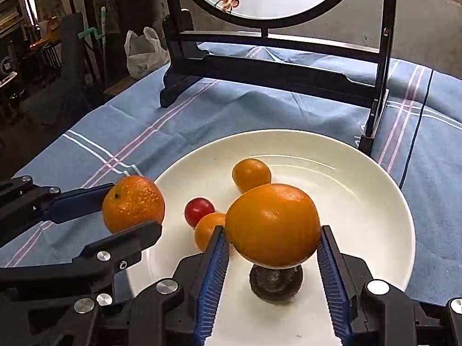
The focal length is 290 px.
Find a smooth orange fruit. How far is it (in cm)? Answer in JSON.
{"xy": [273, 225], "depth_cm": 10.2}
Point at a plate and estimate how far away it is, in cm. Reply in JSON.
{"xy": [257, 338], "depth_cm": 18.5}
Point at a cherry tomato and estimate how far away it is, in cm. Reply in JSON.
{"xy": [198, 206], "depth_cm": 25.5}
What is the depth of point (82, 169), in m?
0.35
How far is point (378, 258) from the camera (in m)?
0.22
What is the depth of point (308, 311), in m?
0.20
